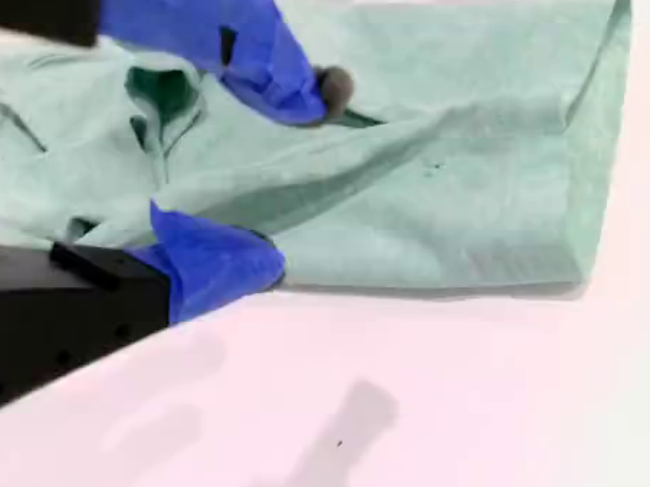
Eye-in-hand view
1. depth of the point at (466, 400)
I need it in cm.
18.0 cm
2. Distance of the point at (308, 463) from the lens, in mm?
186 mm
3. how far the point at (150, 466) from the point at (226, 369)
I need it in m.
0.041 m
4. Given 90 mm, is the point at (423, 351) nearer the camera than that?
No
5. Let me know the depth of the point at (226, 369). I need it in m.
0.211 m
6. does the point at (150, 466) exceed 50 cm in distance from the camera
No
